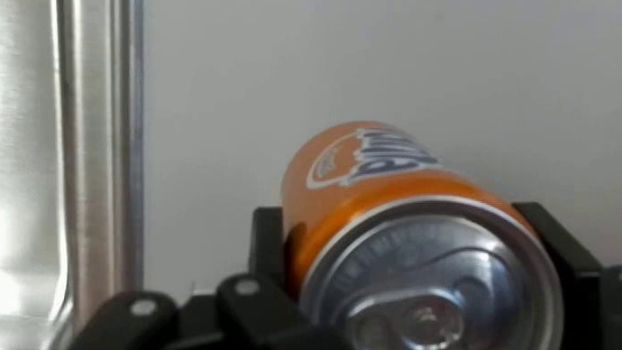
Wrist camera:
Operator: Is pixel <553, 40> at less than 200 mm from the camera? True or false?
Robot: false
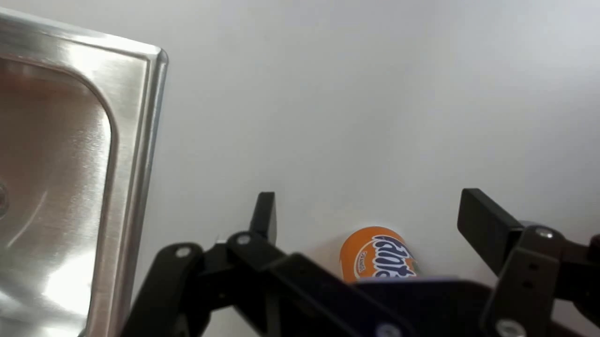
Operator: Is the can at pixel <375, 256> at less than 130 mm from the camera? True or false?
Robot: false
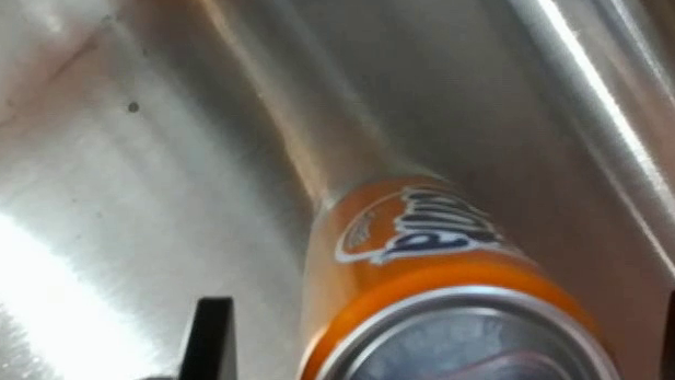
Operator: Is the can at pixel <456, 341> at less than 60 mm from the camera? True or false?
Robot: false
